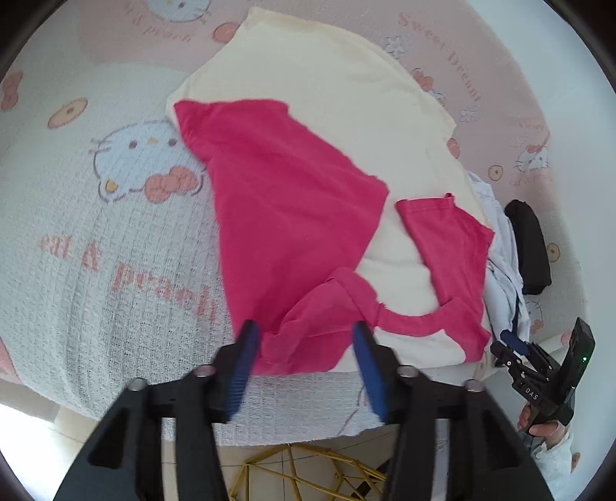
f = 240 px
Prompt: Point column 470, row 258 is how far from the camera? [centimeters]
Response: 29.8

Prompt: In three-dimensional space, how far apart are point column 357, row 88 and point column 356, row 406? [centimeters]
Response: 45.5

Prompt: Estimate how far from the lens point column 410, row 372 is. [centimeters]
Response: 7.1

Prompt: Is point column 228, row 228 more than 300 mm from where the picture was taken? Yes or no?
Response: No.

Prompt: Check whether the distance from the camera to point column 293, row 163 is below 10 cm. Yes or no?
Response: No.

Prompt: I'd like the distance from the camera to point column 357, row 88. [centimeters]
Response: 33.1

